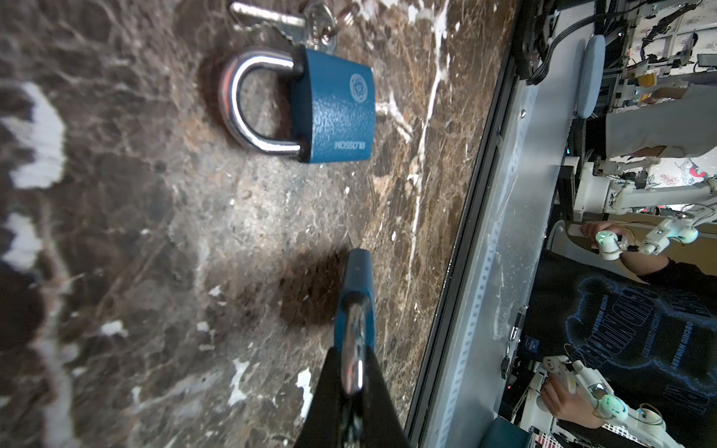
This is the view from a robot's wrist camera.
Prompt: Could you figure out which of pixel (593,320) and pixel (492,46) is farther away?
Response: pixel (593,320)

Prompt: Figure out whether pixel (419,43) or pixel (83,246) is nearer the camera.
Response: pixel (83,246)

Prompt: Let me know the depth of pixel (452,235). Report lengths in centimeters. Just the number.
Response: 23.1

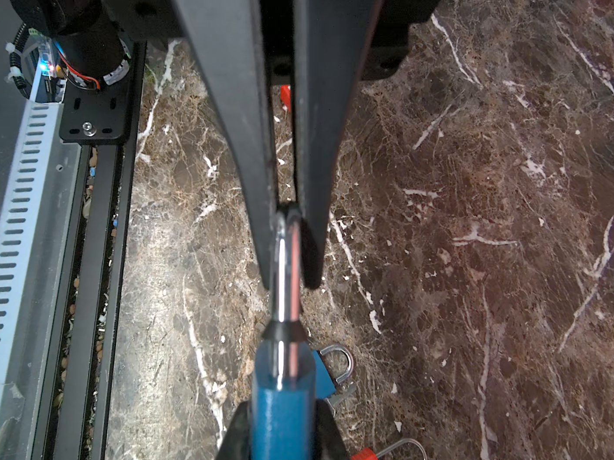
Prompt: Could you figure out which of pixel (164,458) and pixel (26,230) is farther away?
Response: pixel (26,230)

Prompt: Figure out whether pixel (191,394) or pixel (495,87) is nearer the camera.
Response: pixel (191,394)

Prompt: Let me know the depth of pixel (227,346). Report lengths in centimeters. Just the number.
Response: 26.5

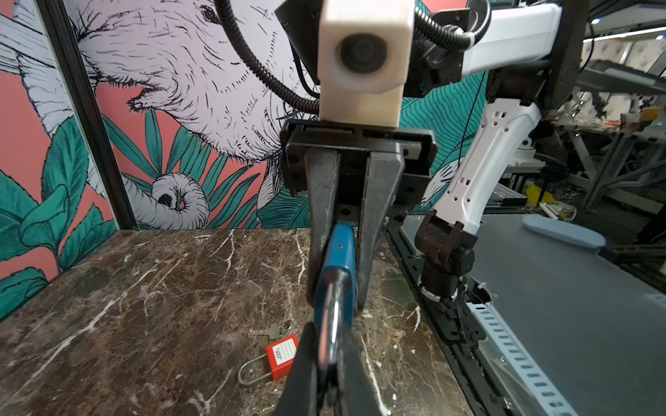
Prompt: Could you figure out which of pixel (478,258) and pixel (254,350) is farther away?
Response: pixel (478,258)

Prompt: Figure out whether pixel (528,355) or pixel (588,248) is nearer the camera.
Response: pixel (528,355)

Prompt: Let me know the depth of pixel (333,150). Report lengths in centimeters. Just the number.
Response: 13.9

